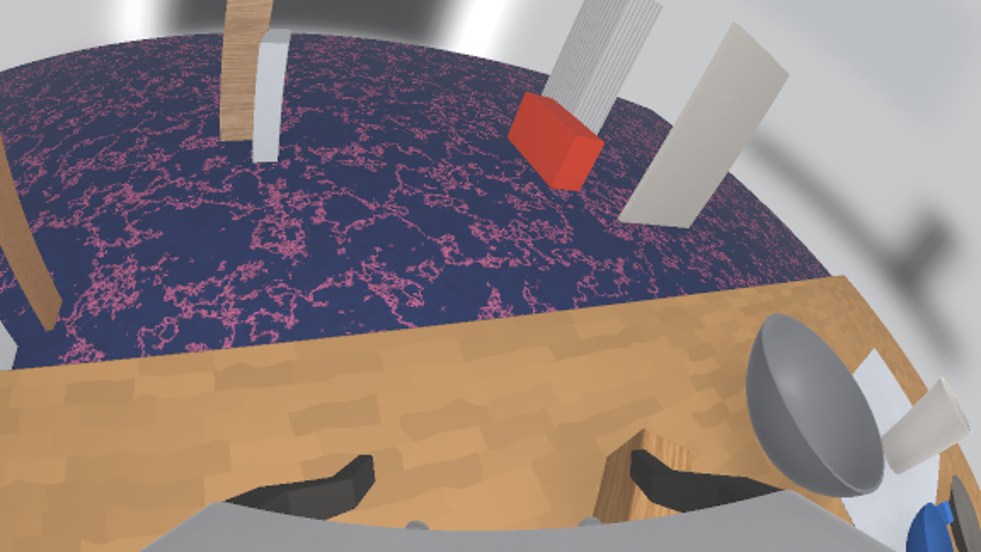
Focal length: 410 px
shift to point the jaws at the surface at (384, 517) (m): left 0.049 and down 0.031
shift to point the jaws at the surface at (324, 391) (m): left 0.084 and up 0.017
lateral move to align with the bowl at (816, 411) (m): right 0.285
jaw alignment to the surface at (436, 368) (m): left 0.034 and up 0.025
axial distance tip to the bowl at (816, 411) (m): 0.149
fingertip approach distance the surface at (384, 517) (m): 0.019
estimated depth of the surface at (436, 368) (m): 0.209
